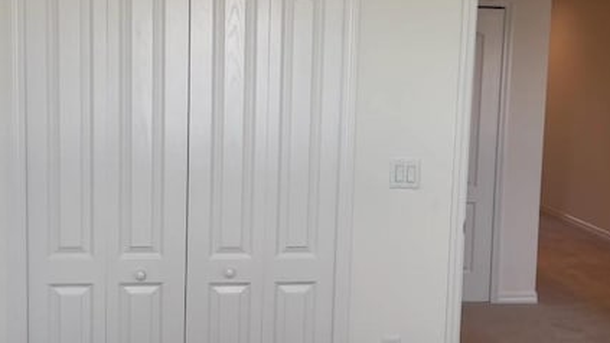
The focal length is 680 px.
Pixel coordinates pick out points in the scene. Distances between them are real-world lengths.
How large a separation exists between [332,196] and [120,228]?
81 centimetres

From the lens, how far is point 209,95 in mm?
2574

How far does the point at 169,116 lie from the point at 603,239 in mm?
5396

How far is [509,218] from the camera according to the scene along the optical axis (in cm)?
470

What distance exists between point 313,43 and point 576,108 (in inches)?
216

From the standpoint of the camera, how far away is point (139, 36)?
2.53 metres

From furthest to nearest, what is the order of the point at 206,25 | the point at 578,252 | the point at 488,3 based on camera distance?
1. the point at 578,252
2. the point at 488,3
3. the point at 206,25

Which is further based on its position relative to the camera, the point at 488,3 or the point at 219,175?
the point at 488,3

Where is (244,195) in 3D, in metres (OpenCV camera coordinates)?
(-0.23, 0.09, 2.64)

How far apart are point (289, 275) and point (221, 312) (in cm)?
30

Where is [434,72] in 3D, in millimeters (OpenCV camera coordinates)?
(503, -383, 2619)

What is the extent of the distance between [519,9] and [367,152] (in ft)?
8.18

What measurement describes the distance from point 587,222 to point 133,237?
5.68 metres

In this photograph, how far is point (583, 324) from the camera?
4303 mm

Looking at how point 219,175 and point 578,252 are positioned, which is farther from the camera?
point 578,252

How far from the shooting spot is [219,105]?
8.49 ft

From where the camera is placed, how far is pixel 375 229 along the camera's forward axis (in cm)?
269

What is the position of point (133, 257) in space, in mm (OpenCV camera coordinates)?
(-646, 323, 2636)

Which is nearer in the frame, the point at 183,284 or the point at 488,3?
the point at 183,284

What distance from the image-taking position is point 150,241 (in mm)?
2637

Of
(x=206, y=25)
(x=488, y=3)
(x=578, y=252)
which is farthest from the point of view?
(x=578, y=252)

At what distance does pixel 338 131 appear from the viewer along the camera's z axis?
2.62 metres

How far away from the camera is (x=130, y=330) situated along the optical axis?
267 centimetres
